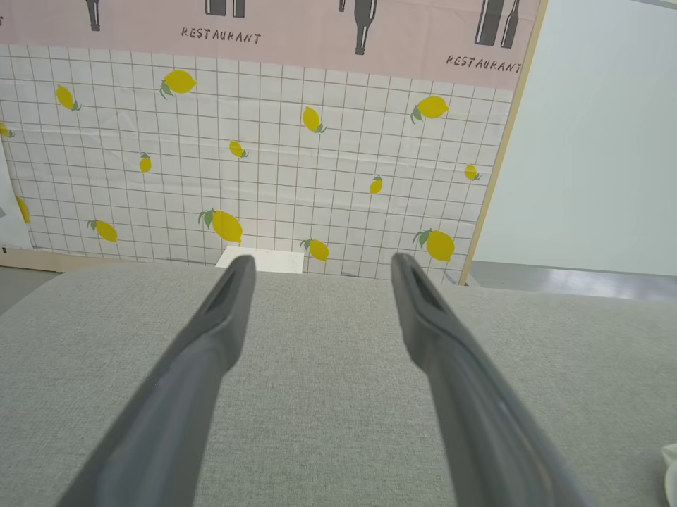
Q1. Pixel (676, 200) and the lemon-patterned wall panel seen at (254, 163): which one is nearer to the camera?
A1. The lemon-patterned wall panel seen at (254, 163)

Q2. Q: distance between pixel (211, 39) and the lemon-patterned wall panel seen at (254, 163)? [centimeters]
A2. 27.8cm

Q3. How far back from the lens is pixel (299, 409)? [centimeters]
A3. 25.5cm

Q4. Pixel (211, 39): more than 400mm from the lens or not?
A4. Yes

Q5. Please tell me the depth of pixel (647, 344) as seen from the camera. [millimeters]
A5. 393mm

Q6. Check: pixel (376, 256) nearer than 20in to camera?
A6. No

